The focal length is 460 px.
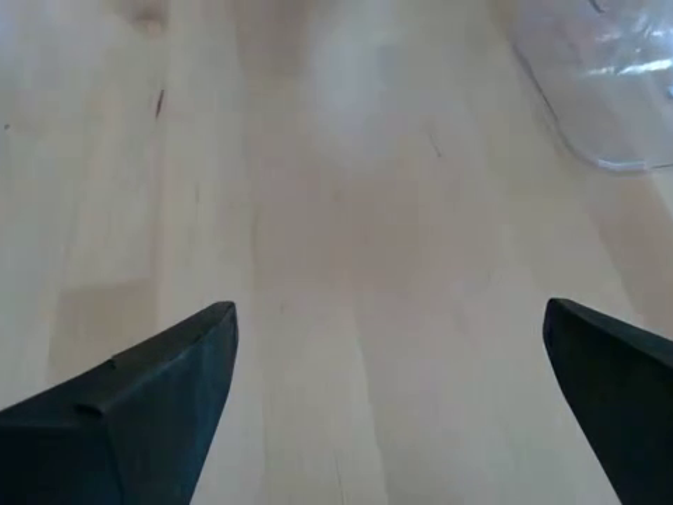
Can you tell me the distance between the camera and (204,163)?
10.55 inches

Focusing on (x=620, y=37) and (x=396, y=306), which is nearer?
(x=396, y=306)

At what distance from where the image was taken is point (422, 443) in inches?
7.64

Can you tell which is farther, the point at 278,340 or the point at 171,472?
the point at 278,340

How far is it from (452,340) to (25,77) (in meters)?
0.32

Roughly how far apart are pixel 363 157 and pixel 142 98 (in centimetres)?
14.9

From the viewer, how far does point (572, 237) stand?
24.6 cm

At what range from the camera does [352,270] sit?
0.23 meters

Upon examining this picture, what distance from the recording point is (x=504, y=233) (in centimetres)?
24.7

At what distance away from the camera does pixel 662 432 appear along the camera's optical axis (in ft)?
0.23

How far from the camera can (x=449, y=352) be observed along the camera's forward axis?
214 mm

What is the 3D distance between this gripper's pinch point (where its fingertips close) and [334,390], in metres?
0.11

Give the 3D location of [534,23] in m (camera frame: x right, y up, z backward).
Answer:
(0.151, 0.175, -0.338)

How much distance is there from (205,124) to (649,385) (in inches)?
10.58

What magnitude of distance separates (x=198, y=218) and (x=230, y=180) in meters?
0.03

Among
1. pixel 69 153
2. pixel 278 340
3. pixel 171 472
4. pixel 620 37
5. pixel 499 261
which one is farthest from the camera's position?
pixel 620 37

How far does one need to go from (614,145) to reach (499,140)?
0.242 feet

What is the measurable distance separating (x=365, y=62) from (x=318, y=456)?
252mm

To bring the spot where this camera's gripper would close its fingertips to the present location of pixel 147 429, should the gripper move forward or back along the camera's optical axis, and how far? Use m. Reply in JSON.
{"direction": "back", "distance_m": 0.040}

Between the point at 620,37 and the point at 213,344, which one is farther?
the point at 620,37

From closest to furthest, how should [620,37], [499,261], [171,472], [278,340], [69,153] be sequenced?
[171,472]
[278,340]
[499,261]
[69,153]
[620,37]

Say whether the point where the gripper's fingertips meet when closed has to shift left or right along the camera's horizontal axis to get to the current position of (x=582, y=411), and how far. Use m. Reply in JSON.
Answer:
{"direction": "right", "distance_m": 0.037}

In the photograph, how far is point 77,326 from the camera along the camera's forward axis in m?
0.22

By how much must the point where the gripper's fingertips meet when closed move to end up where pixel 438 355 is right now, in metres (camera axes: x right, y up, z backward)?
(0.034, -0.030, -0.105)

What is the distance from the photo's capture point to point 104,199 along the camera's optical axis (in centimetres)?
25.5

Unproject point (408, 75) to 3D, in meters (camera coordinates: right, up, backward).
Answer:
(0.049, 0.121, -0.309)

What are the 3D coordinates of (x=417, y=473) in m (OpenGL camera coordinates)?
(0.034, -0.093, -0.189)
